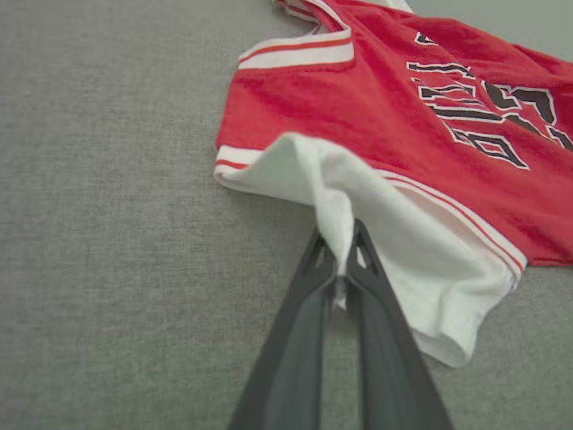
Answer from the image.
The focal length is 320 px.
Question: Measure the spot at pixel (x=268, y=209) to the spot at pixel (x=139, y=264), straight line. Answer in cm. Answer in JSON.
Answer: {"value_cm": 5.6}

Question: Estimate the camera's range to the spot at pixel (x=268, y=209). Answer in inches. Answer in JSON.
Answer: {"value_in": 5.8}

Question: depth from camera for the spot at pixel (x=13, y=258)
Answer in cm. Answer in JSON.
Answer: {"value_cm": 12.1}

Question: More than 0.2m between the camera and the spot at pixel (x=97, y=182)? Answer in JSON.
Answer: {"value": false}

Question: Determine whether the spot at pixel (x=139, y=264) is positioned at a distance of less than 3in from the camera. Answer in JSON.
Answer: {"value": false}

